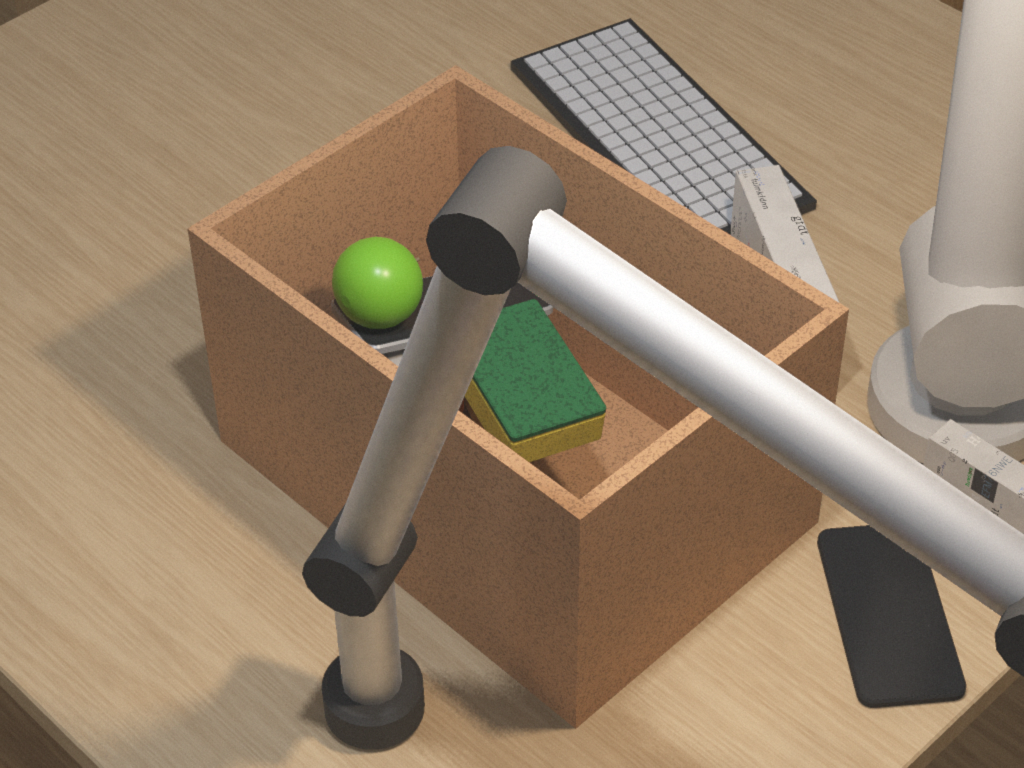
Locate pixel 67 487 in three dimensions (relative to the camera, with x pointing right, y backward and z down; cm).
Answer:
(-33.7, -161.3, 7.8)

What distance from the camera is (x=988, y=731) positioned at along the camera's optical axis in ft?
7.999

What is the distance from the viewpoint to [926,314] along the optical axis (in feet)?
5.029

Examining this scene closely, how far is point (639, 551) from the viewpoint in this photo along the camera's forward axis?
138.3 centimetres

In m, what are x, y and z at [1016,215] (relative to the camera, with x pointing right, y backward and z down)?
(0.347, -1.465, -0.116)

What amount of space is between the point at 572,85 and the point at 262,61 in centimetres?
29.3

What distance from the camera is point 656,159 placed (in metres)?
1.848

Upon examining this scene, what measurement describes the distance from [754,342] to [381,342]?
26.5 centimetres

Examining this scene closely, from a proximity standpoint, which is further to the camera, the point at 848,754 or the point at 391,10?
the point at 391,10

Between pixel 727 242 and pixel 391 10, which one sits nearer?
pixel 727 242

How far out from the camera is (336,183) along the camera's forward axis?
1563 mm

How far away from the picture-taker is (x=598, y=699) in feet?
4.783

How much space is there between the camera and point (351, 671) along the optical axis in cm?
140.7

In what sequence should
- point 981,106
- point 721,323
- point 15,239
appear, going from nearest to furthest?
point 981,106 → point 721,323 → point 15,239

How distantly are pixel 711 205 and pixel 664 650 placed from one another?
1.529 ft

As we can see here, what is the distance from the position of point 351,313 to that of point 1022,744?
1237 mm

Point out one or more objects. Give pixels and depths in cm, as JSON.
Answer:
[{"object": "phone", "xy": [889, 620], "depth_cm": 150.8}, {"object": "keyboard", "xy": [648, 118], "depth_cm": 188.9}]

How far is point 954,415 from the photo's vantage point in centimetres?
160.9
